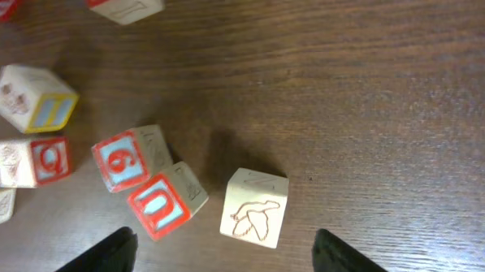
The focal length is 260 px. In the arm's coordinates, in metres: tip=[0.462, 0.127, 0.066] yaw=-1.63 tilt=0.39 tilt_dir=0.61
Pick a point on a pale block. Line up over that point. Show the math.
Pale block: at (254, 205)
Spot straight below the gripper: (242, 204)
Error right in the image ≈ 0.006 m
Error up in the image ≈ -0.001 m
Image right, in the arm's axes = (cos(yaw), sin(yaw)) = (cos(-1.63), sin(-1.63)) = (-0.059, -0.998)
Image up, in the arm's axes = (-sin(yaw), cos(yaw)) = (0.998, -0.059)
Move = error right × image right + error up × image up = 0.006 × (-0.059, -0.998) + (-0.001) × (0.998, -0.059) = (-0.001, -0.006) m
Target = tip + move = (0.462, 0.127) + (-0.001, -0.006) = (0.461, 0.121) m
Length of the move = √((-0.001)² + (-0.006)²) = 0.006 m
Lined up already (within 0.02 m)? 0.006 < 0.02, so yes
